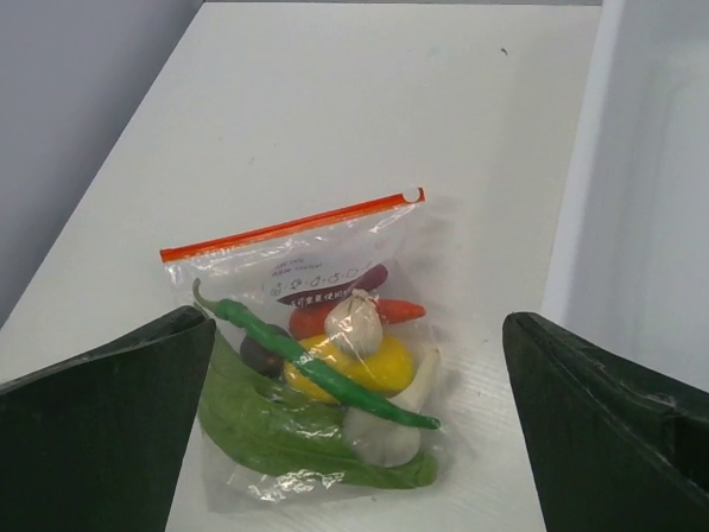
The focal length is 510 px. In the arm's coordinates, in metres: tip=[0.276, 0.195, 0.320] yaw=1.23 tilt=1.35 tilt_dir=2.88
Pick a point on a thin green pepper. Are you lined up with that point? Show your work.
Thin green pepper: at (226, 309)
Going straight down, the gripper lands at: (498, 442)
Offset right in the picture ≈ -0.248 m
Offset up in the picture ≈ 0.134 m
Picture right, in the arm's axes = (cos(yaw), sin(yaw)) = (cos(1.23), sin(1.23)) = (0.334, 0.942)
Picture up, in the arm's axes = (-sin(yaw), cos(yaw)) = (-0.942, 0.334)
Move = offset right · picture right + offset up · picture up = -0.248 · (0.334, 0.942) + 0.134 · (-0.942, 0.334) = (-0.209, -0.189) m
Target = tip + move = (0.276, 0.195) + (-0.209, -0.189) = (0.067, 0.006) m
Length of the move = √((-0.209)² + (-0.189)²) = 0.282 m
Lined up (within 0.02 m)? 0.282 ≥ 0.02, so no
